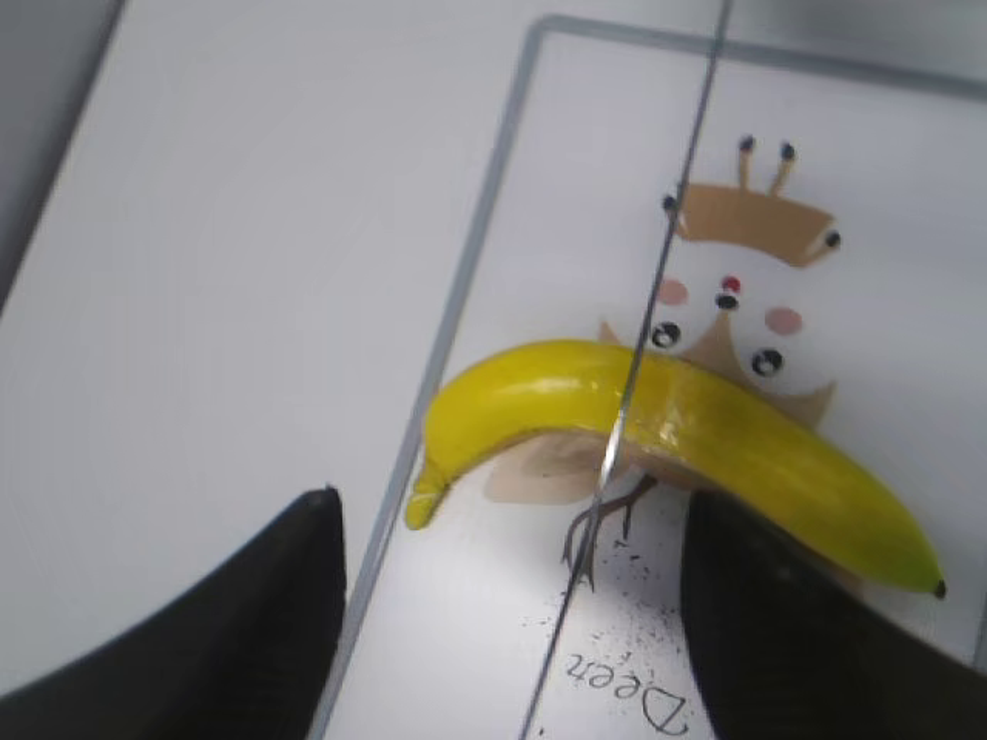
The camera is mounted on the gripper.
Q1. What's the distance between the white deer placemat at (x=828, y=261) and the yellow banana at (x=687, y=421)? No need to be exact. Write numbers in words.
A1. nine centimetres

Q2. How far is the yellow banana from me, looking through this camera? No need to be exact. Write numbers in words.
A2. twenty-six centimetres

